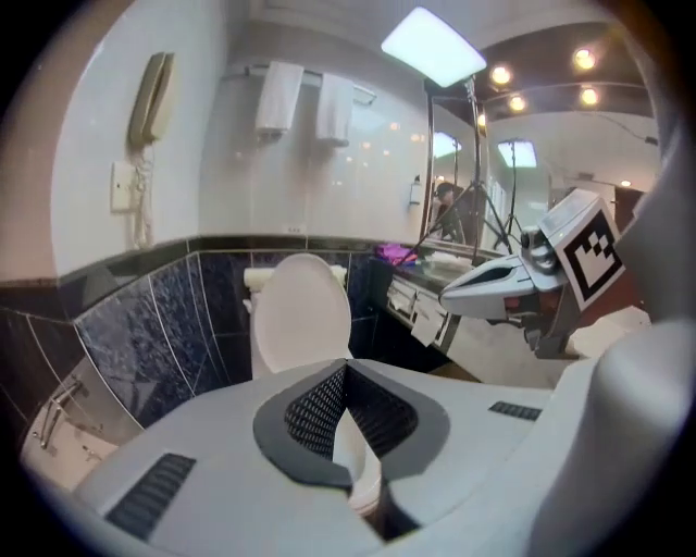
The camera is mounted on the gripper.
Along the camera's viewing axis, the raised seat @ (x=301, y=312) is 22.4 in out.
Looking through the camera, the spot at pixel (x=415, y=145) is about 30.3 in away.
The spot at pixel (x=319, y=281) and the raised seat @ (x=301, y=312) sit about 5.1 in from each other.
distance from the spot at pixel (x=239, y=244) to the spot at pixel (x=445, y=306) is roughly 28.4 in
